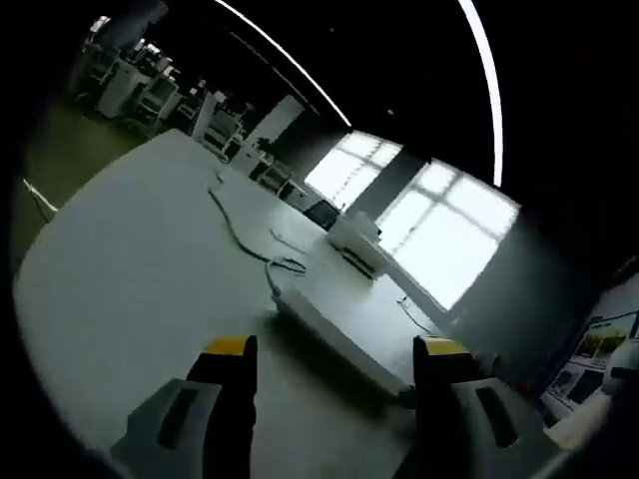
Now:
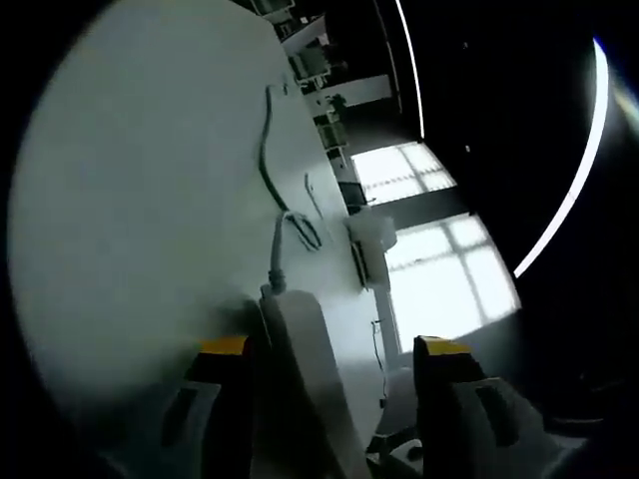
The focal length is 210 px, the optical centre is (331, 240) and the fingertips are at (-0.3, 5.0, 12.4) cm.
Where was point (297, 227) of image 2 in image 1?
[282, 266]
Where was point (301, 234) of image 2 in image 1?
[287, 269]
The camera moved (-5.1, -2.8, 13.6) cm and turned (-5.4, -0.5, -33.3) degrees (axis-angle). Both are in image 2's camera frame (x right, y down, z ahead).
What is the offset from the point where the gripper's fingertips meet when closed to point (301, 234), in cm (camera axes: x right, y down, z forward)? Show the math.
Match in image 1: (287, 269)
Lens distortion: too large to triangulate
Depth ≈ 33.2 cm
Right of the camera ≈ -4.9 cm
Down from the camera ≈ -1.1 cm
Offset = (right, down, depth) − fingertips = (-4.9, -1.1, 33.2) − (-0.3, 5.0, 12.4) = (-4.6, -6.1, 20.8) cm
Is that point where the fingertips would close? no
